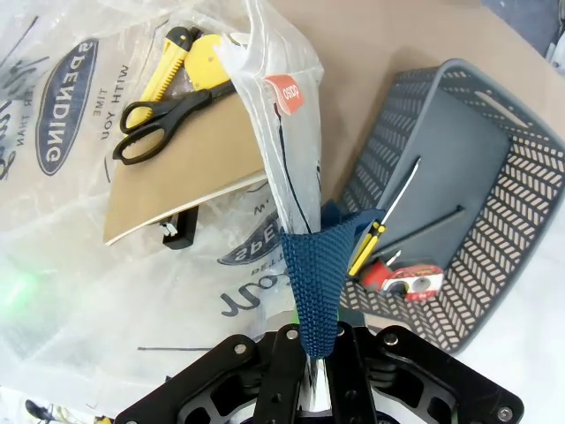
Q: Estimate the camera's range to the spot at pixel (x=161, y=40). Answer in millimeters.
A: 302 mm
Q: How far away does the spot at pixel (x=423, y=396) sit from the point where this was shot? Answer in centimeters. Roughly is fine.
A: 8 cm
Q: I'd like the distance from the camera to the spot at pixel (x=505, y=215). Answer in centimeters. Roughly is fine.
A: 35 cm
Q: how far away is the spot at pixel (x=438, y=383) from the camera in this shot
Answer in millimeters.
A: 77 mm
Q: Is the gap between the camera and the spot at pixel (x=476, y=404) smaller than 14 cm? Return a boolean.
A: True
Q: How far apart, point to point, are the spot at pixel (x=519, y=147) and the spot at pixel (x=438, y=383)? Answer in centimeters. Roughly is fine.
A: 41 cm
